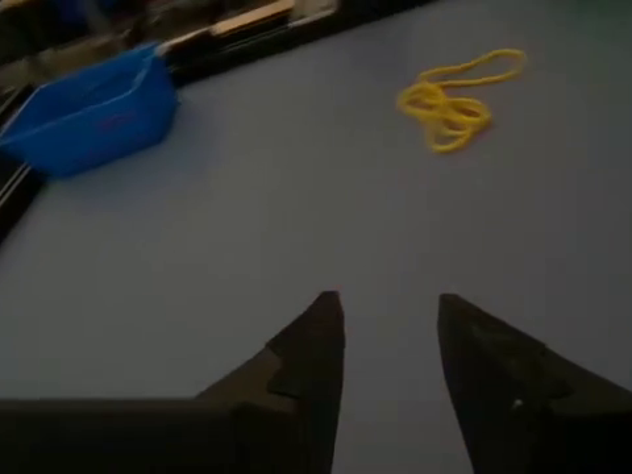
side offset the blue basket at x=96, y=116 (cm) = left by 24.2
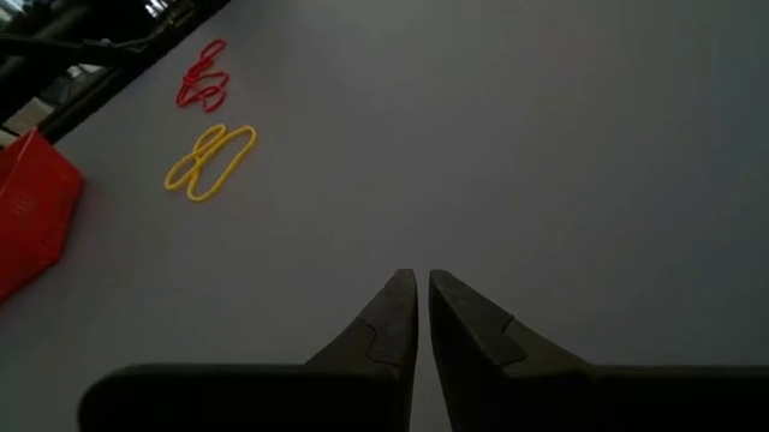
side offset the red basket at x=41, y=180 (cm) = left by 31.1
